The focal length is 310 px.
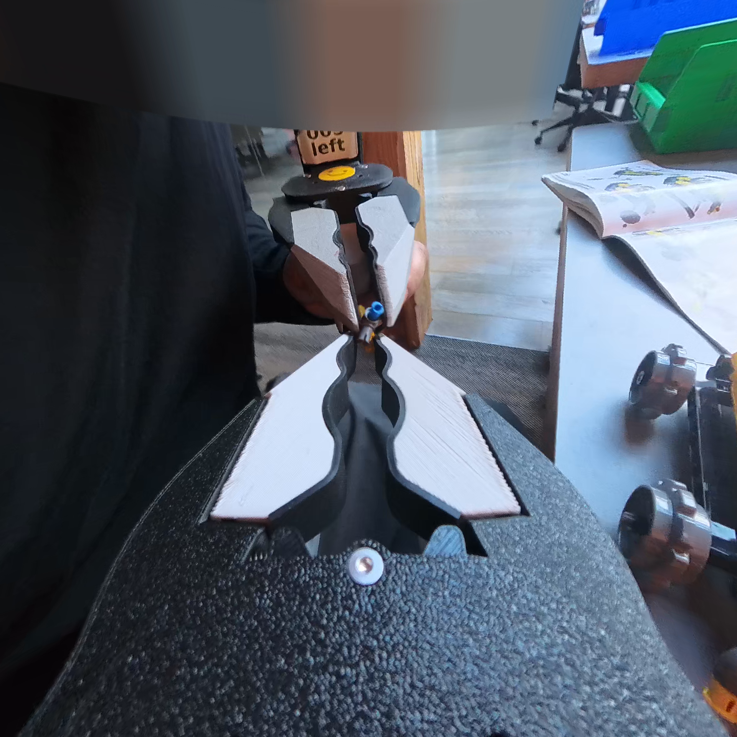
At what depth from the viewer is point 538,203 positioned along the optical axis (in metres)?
1.941

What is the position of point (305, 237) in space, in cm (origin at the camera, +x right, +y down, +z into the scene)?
(-3.2, -6.7, 15.9)

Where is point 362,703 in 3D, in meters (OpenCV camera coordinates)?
(-0.001, 0.042, 0.038)

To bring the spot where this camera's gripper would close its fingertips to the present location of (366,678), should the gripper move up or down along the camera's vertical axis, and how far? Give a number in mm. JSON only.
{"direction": "down", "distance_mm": 54}

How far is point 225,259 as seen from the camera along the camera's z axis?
0.727 feet

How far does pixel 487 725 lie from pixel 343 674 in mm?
18

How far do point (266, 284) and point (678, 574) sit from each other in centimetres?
30.7

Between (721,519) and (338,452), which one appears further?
(721,519)

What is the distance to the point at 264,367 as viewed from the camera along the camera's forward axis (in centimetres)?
131.2

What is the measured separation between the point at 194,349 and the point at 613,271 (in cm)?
33.4

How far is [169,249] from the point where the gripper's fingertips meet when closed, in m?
0.131

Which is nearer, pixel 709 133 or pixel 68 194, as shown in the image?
pixel 68 194

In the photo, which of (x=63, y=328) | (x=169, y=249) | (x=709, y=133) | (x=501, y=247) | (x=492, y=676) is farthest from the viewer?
(x=501, y=247)

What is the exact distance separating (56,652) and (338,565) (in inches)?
8.78

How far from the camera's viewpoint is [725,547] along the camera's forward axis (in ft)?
0.356

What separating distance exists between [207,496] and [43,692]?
21.6 centimetres

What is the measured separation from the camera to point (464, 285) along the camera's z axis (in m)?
1.465

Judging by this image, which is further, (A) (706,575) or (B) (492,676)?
(A) (706,575)

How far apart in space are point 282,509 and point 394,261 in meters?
0.113

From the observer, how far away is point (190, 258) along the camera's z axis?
19.3cm

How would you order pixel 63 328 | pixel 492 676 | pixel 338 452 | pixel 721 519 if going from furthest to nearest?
pixel 63 328 > pixel 721 519 > pixel 338 452 > pixel 492 676

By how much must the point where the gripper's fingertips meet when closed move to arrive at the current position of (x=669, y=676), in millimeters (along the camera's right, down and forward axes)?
(43, 58, -109)

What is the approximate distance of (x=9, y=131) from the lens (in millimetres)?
114

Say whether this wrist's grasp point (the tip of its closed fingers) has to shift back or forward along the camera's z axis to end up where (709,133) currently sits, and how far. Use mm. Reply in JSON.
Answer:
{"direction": "forward", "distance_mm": 225}

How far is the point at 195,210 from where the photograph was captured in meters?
0.193

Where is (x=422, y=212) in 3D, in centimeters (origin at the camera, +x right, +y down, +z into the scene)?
(17.7, -50.9, 100.8)

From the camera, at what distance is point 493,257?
1594 millimetres
